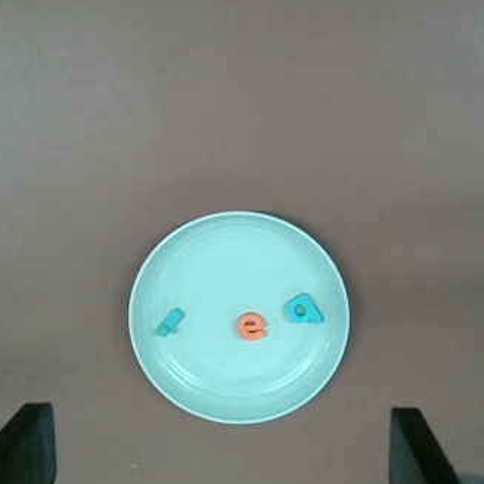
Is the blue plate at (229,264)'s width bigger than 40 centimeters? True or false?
False.

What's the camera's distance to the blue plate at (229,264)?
0.526 meters.

